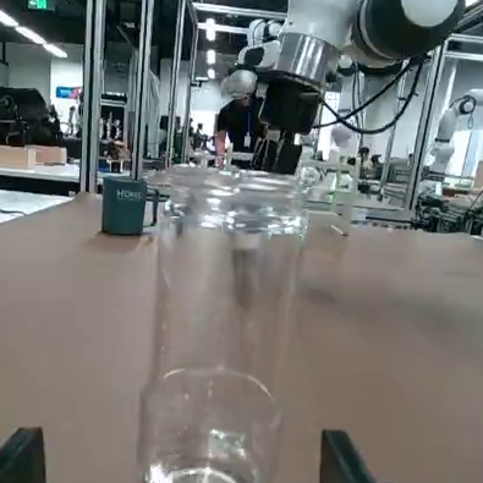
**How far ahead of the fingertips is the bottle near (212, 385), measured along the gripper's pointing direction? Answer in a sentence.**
Ignoring sideways offset, the bottle near (212, 385) is ahead of the fingertips along the gripper's axis by 14 mm.

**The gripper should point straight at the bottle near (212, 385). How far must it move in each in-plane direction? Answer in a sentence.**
To point right at the bottle near (212, 385), I need to shift 8 mm right and 12 mm up.

